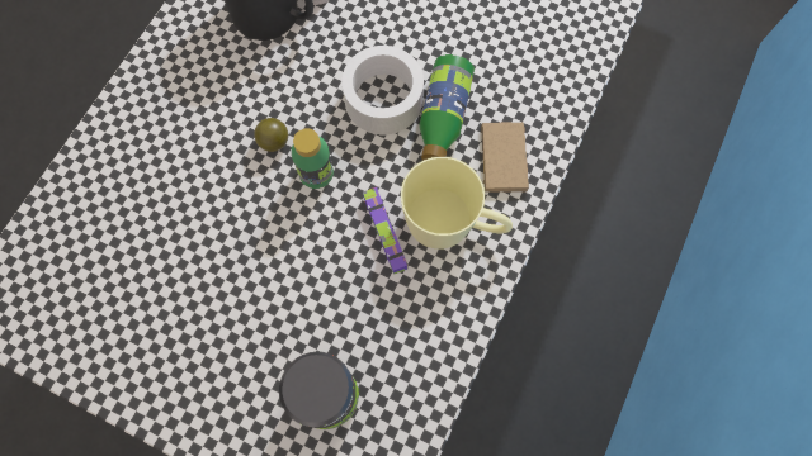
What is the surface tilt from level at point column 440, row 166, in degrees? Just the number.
86
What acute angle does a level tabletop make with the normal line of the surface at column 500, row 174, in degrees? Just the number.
90
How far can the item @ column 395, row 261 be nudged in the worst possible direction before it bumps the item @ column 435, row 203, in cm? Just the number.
1.8
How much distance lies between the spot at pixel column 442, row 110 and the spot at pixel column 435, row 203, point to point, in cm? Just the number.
11.5
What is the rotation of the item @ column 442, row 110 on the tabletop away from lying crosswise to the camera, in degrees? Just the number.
77
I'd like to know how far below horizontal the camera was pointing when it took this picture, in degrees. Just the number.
72
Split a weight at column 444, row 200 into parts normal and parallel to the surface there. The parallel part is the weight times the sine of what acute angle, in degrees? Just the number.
0
